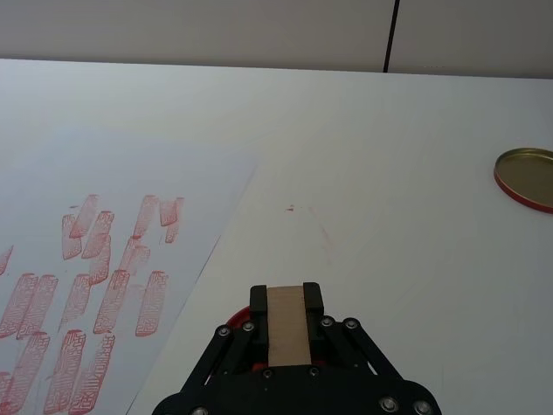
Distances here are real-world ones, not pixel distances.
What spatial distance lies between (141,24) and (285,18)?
6.67 inches

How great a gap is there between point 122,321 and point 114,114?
0.749 ft

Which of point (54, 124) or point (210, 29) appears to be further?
point (210, 29)

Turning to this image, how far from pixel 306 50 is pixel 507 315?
321 millimetres

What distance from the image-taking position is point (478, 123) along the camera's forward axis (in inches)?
12.20

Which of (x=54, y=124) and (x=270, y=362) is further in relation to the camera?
(x=54, y=124)

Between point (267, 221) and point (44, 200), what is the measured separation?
18.3cm

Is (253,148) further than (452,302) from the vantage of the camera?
Yes

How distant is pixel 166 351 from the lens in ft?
0.627

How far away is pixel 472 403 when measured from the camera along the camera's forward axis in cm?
16.8

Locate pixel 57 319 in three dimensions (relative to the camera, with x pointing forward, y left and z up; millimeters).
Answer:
(206, 133, -68)

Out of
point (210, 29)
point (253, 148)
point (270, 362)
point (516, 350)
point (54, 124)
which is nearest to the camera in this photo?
point (270, 362)

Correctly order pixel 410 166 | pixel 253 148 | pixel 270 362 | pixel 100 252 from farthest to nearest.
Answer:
1. pixel 253 148
2. pixel 410 166
3. pixel 100 252
4. pixel 270 362

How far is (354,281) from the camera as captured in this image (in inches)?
8.53

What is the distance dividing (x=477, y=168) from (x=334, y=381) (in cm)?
23.3

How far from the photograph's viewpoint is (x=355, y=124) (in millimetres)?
318

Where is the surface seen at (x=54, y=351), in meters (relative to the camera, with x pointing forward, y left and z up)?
(0.193, 0.126, -0.082)

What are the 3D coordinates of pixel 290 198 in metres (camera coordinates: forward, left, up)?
(0.265, -0.011, 0.007)

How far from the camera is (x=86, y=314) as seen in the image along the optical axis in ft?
0.681

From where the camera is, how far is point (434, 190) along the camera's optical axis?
263 mm

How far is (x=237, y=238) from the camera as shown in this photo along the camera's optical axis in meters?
0.243

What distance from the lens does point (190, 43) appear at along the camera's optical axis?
1.317 feet

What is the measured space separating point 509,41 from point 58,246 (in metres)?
0.448
